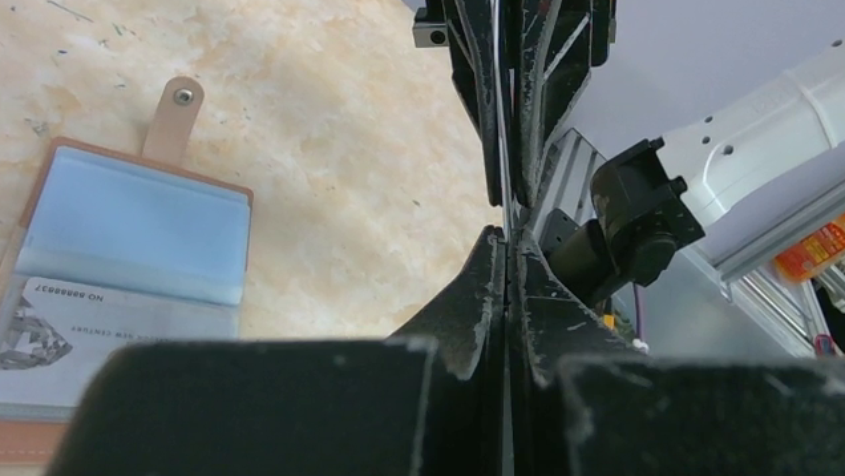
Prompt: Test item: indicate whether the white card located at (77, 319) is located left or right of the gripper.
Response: left

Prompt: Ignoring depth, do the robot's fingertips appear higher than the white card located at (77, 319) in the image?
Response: Yes.

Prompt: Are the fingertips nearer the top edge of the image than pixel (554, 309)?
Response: Yes.

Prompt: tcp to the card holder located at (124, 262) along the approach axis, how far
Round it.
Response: That'd be 6 centimeters.

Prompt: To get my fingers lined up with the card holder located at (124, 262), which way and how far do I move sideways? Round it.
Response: About 18 centimeters to the left.

